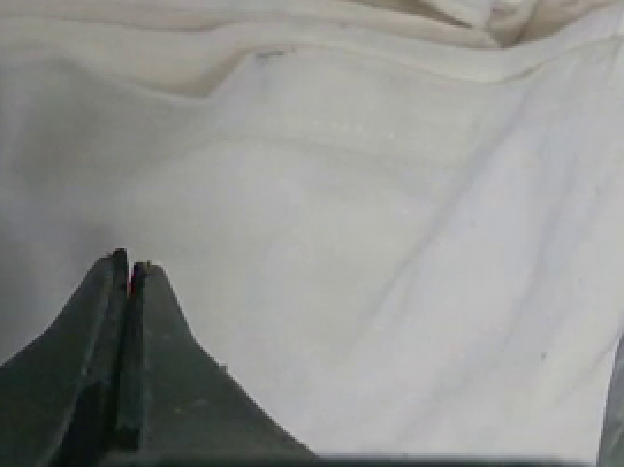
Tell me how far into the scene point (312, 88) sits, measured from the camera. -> The camera is 180 mm from point (312, 88).
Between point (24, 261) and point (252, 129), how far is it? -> Estimated: 51 mm.
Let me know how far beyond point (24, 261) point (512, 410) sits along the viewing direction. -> by 145 mm
